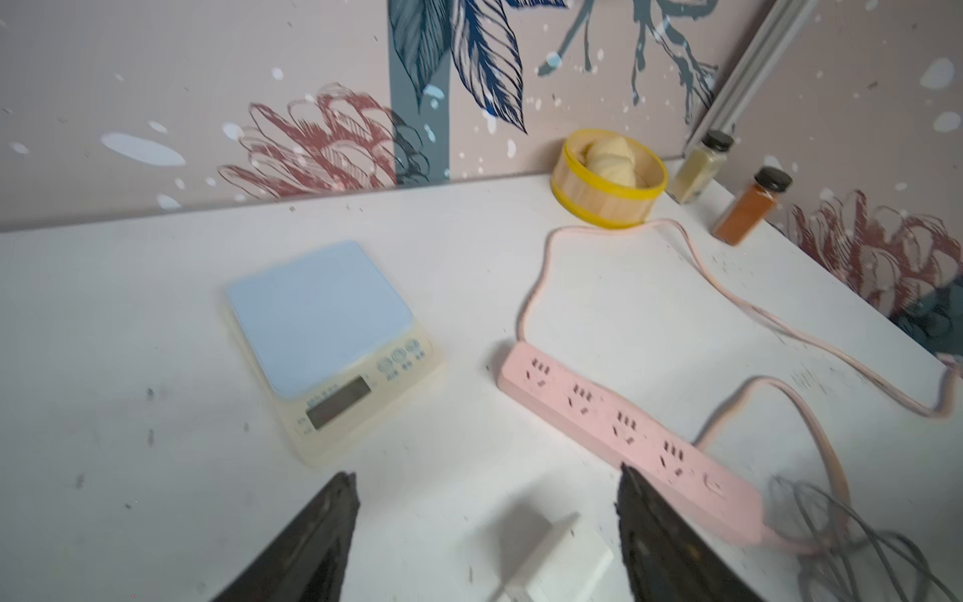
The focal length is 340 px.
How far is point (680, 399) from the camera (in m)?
0.350
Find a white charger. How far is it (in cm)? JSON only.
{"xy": [559, 573], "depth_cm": 20.1}
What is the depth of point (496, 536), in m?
0.252
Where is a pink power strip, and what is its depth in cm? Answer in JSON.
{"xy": [597, 417], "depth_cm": 29.6}
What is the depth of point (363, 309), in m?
0.313
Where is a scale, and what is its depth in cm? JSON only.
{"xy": [339, 347], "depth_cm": 28.6}
